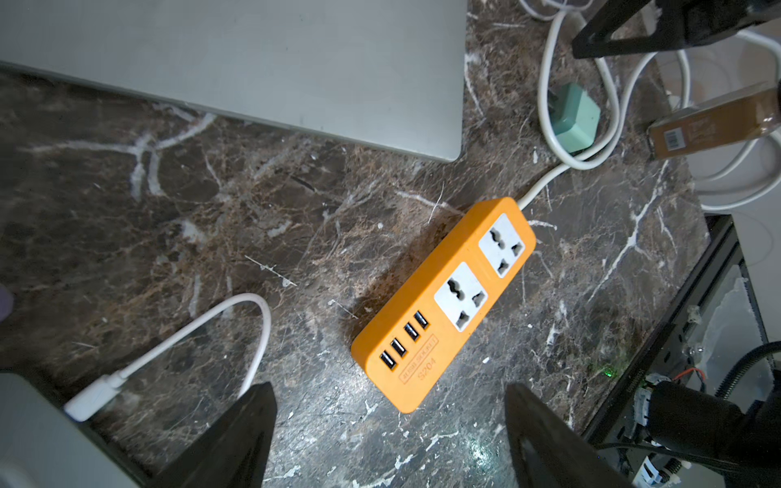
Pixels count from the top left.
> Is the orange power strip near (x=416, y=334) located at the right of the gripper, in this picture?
Yes.
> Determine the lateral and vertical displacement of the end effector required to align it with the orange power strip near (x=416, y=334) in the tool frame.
1.9 cm to the right, then 3.9 cm down.
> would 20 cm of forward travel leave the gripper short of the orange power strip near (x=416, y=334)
No.
